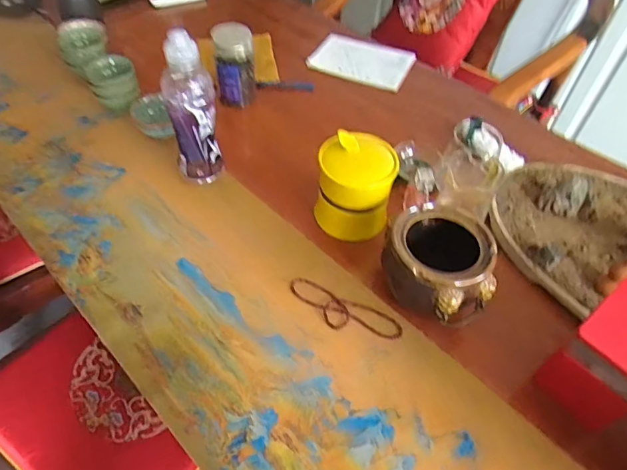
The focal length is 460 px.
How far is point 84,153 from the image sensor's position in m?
0.772

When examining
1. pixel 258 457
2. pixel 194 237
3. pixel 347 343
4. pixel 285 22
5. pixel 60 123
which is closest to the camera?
pixel 258 457

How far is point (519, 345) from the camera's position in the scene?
605mm

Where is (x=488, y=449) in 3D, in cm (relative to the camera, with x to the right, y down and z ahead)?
(19.0, 23.3, 50.4)

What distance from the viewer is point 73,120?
2.685 feet

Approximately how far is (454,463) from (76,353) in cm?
69.2

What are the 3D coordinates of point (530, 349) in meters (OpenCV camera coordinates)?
(0.281, 0.148, 0.601)

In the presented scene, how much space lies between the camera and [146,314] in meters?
0.590

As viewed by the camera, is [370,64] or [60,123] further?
[370,64]

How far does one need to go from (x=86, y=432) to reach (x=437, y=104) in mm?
855

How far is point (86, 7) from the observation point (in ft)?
3.210

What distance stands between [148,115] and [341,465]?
62.4cm

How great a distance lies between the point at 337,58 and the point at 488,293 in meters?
0.617

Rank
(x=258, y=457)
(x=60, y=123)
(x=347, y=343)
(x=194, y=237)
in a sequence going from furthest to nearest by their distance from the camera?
1. (x=60, y=123)
2. (x=194, y=237)
3. (x=347, y=343)
4. (x=258, y=457)

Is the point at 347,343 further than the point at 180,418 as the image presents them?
Yes

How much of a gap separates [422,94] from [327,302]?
51.8 centimetres

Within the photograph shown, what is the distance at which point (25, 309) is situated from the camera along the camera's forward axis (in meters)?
1.004

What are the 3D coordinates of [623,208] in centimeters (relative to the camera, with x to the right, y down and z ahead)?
(48.1, -4.1, 72.0)

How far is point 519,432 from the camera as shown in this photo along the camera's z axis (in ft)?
1.684

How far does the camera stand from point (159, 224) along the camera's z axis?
2.228 ft

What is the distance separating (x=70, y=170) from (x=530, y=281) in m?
0.717

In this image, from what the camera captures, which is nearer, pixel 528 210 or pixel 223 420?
pixel 223 420

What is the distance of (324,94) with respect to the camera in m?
0.926
